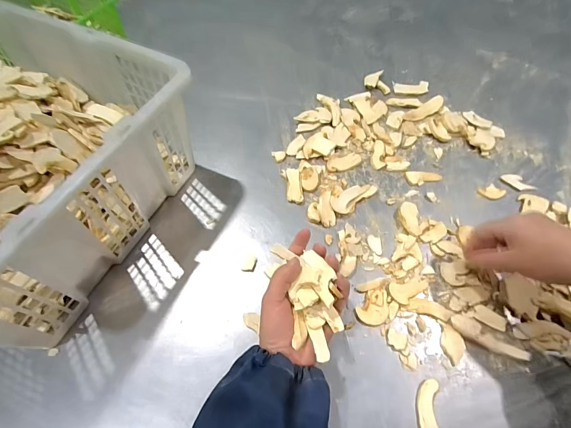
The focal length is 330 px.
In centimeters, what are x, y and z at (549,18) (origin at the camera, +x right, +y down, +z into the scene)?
(55.1, -40.9, 68.7)

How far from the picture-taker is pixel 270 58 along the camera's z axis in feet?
2.039

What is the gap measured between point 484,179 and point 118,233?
497 mm

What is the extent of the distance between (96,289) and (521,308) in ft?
1.647

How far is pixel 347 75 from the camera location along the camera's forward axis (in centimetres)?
59.3

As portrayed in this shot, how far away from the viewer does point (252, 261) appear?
414 mm

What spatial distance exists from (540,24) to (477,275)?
609 millimetres

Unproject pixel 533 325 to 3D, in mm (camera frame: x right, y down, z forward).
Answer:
(278, 125, 370)

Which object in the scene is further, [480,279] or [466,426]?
[480,279]

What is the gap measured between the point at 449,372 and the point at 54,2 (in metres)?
0.952

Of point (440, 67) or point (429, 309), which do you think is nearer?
point (429, 309)

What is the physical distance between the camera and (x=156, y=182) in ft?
1.386

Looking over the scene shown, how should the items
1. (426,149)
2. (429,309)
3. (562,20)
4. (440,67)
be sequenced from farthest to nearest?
1. (562,20)
2. (440,67)
3. (426,149)
4. (429,309)

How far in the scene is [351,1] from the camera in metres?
0.723

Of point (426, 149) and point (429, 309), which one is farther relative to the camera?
point (426, 149)

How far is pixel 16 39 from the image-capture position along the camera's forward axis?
1.503 feet

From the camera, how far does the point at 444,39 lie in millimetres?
647

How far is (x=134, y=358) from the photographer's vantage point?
14.14 inches

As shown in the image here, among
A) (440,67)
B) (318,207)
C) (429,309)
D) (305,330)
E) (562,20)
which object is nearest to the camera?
(305,330)

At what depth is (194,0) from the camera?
69.2 cm

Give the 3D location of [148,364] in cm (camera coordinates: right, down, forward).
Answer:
(-14.8, 16.3, 35.6)

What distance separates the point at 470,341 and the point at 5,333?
46.2 cm

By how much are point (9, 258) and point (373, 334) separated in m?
0.350
